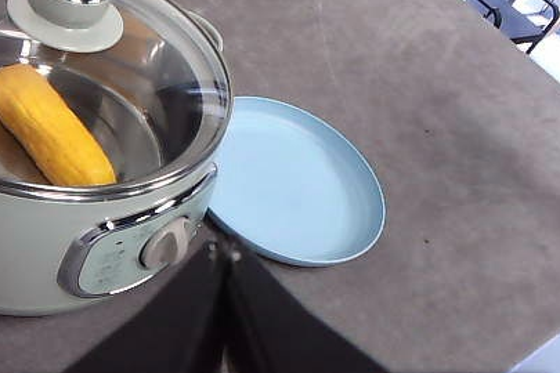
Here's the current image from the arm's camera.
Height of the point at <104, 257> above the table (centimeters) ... 9
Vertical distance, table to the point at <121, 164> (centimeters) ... 5
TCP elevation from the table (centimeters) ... 29
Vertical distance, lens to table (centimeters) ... 40
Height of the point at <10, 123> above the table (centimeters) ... 7
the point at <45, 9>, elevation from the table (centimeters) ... 18
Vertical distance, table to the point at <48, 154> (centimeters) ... 8
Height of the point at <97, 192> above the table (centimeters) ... 14
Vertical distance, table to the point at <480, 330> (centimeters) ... 0
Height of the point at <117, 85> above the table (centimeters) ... 7
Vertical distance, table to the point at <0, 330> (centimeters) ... 0
